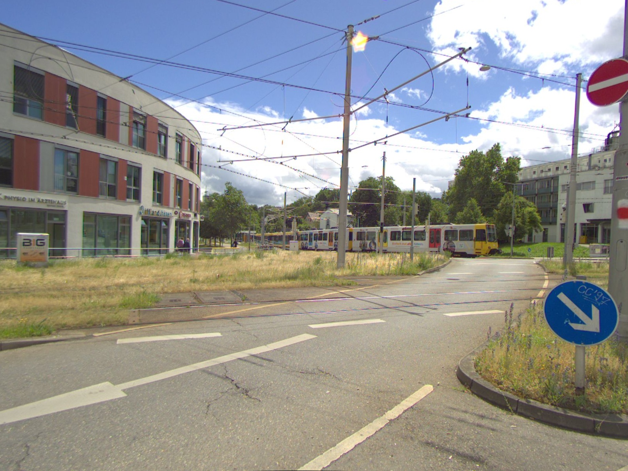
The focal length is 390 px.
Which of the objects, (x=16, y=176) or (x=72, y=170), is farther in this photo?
(x=72, y=170)

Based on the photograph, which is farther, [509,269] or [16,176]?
[16,176]

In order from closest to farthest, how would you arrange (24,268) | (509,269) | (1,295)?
(1,295)
(24,268)
(509,269)

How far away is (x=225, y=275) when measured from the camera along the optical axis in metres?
12.8

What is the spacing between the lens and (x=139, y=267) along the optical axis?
1518 cm

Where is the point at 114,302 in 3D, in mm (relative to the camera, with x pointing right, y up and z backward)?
(-4244, -1374, -8102)

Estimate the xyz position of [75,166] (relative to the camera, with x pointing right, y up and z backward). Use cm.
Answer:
(-1548, 430, -2467)

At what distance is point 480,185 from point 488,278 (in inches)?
2689

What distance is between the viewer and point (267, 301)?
847cm

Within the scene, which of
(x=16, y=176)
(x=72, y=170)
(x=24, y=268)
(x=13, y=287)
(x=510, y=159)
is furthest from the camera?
(x=510, y=159)

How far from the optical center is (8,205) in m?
21.2

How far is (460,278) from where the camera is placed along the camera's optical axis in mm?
14420

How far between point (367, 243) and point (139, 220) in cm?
2924

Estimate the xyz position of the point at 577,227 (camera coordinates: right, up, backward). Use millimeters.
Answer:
(46267, 1265, -69164)

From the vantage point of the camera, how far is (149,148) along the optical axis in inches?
1225

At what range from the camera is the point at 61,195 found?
78.1 feet

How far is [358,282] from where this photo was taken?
12.4 metres

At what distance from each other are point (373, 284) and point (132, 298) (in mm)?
6916

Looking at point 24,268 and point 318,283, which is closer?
point 318,283

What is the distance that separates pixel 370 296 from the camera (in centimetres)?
974

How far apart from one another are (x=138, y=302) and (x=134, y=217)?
23741mm

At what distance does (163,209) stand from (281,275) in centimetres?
2342

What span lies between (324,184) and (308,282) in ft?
99.6
